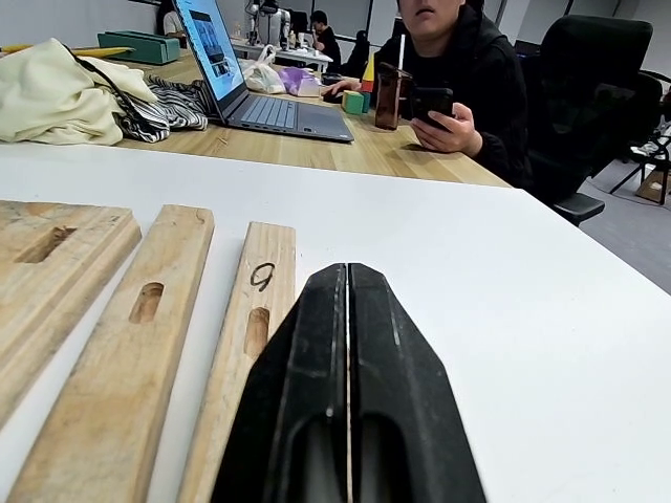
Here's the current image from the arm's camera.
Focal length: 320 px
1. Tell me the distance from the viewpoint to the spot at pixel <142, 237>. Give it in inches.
9.7 inches from the camera.
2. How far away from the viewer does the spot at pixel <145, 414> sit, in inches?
Roughly 4.8 inches from the viewpoint.
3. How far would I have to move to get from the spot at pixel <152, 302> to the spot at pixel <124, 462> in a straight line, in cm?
That's roughly 9.1 centimeters.
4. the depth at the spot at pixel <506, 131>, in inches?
Roughly 30.4 inches.
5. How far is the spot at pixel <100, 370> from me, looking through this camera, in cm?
13.3 centimeters.
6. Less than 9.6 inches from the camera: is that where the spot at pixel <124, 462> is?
yes
